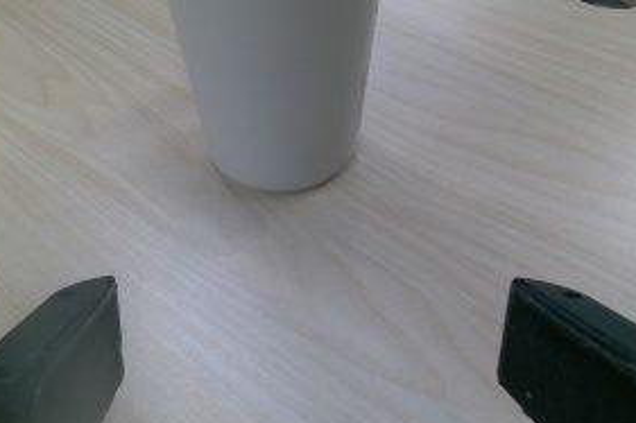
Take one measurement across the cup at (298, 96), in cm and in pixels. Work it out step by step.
Physical size ≈ 6.4 cm
Edges: (193, 96), (363, 96)
Size in the image = 363 − 193 = 170 px
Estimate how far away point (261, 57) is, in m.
0.154
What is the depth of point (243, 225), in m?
0.209
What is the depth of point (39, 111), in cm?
26.1
